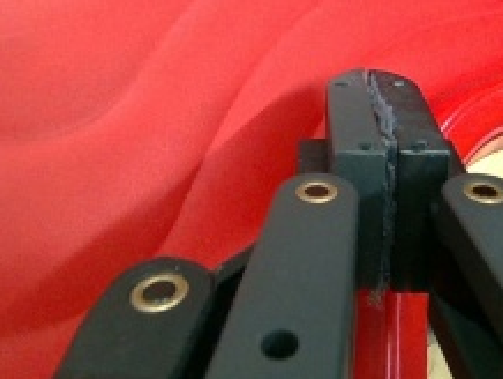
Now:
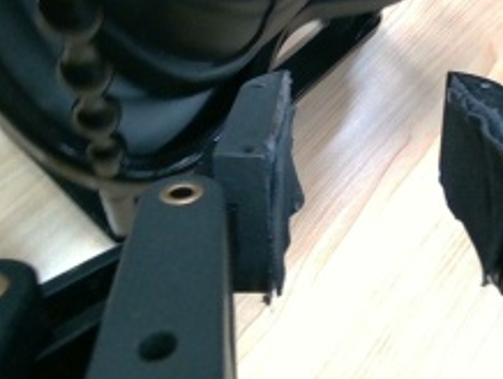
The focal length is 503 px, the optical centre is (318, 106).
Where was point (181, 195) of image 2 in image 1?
on the gripper
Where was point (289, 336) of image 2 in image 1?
out of view
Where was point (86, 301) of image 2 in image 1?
on the gripper
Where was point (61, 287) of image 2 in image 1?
on the gripper
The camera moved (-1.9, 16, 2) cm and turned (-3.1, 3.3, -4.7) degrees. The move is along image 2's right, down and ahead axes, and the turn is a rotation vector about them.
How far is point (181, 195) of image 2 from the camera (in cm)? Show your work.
Match in image 1: it moves with the camera, so can't triangulate
Estimated depth ~ 7.4 cm
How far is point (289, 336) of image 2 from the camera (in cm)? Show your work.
Match in image 1: out of view, so can't triangulate
Estimated depth ~ 29.2 cm
